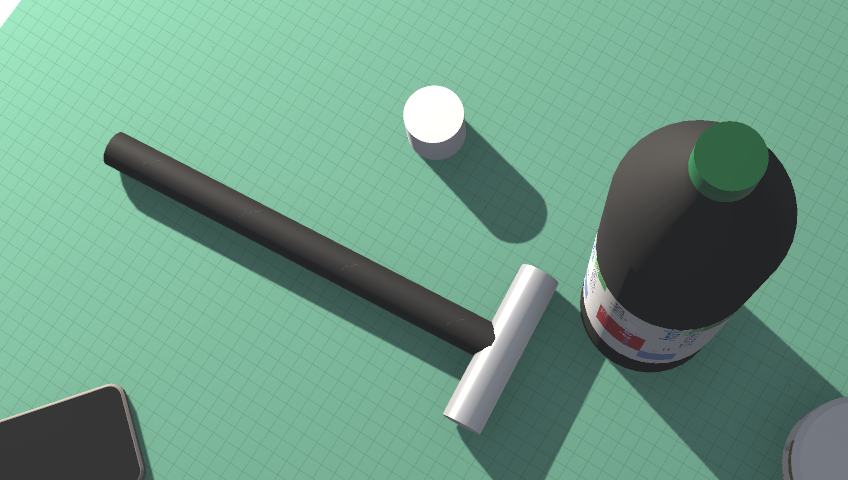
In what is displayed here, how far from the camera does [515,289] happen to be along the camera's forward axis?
78.0 centimetres

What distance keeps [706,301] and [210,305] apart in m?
0.373

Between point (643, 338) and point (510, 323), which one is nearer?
point (643, 338)

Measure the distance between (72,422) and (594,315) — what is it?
34.6 centimetres

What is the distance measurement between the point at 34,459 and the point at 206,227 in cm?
18.8

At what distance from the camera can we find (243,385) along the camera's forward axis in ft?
2.626

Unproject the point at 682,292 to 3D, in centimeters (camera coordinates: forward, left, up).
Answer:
(55.8, -11.9, -2.4)

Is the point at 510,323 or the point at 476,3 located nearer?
the point at 510,323

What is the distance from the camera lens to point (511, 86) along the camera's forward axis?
839 mm

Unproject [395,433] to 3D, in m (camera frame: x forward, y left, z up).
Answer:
(0.786, 0.018, -0.125)

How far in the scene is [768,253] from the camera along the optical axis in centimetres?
54.9

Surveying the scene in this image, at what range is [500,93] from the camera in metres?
0.839

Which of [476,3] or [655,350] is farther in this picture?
[476,3]

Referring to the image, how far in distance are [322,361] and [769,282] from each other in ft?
0.974

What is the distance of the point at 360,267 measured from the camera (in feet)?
2.588

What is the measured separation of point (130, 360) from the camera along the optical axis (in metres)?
0.810

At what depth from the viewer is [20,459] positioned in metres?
0.790

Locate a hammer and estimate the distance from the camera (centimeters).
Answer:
(362, 276), 78.7 centimeters
